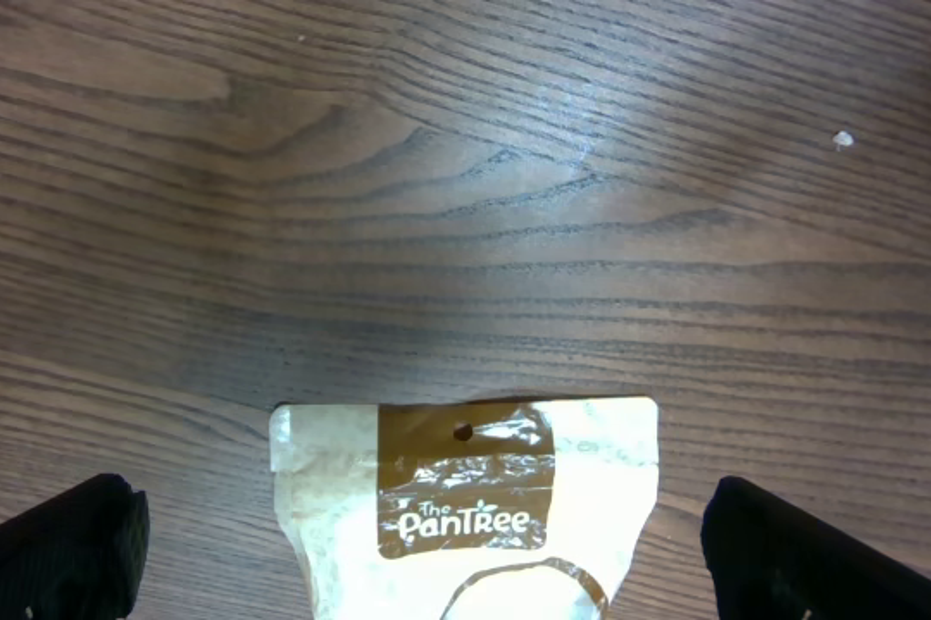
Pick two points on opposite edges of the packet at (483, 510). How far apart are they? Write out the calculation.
Actual span ≈ 15.3 cm
Endpoints: (277, 515), (650, 507)
Apparent span = sqrt((650 - 277)^2 + (515 - 507)^2) = 373 px
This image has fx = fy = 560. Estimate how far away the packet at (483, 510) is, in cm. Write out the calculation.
Distance = focal length * actual span / apparent span = 560 * 15.3 / 373 = 23.0 cm
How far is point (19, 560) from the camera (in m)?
0.067
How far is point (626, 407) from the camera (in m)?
0.225
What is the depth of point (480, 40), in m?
0.187
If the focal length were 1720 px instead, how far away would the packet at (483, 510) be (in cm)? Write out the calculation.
Distance = focal length * actual span / apparent span = 1720 * 15.3 / 373 = 70.6 cm
